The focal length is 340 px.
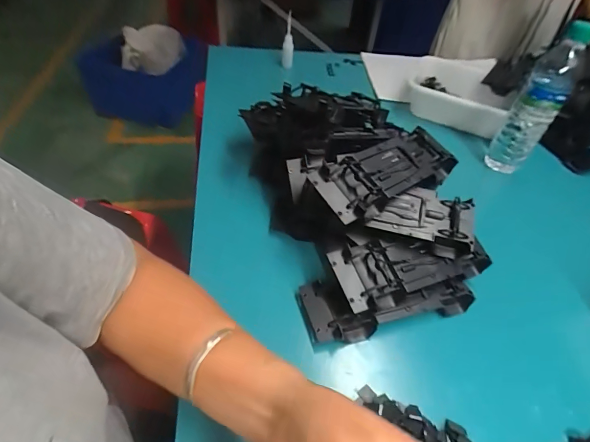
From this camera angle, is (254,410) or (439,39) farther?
(439,39)

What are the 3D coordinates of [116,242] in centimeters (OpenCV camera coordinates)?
(-14.1, 1.8, 27.5)

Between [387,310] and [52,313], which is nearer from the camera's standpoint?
[52,313]

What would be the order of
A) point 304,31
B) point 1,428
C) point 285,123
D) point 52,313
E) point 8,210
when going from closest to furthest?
point 1,428, point 8,210, point 52,313, point 285,123, point 304,31

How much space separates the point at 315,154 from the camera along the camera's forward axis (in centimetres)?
45.9

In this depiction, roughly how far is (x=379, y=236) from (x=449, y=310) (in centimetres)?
12.5

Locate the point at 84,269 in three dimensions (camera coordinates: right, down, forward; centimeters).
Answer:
(-14.4, 3.5, 23.8)

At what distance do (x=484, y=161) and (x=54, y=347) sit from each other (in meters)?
0.68

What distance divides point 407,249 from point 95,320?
31.5cm

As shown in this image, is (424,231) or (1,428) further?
(424,231)

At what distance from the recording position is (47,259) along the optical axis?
0.712 ft

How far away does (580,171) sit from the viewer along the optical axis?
641mm

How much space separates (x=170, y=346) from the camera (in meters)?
0.27

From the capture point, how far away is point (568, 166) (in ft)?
2.09

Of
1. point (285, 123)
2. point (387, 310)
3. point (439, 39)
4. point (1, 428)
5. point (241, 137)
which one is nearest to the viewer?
point (1, 428)

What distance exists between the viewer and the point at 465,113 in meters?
0.69

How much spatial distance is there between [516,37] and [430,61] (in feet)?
1.18

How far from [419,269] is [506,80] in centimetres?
56.9

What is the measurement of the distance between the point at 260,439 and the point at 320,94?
1.248 feet

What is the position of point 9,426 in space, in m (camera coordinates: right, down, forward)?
(-0.148, 0.107, 0.173)

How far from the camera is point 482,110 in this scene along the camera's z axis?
0.67m

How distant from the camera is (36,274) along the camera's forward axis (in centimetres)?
21.1

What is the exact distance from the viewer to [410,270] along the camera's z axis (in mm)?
378
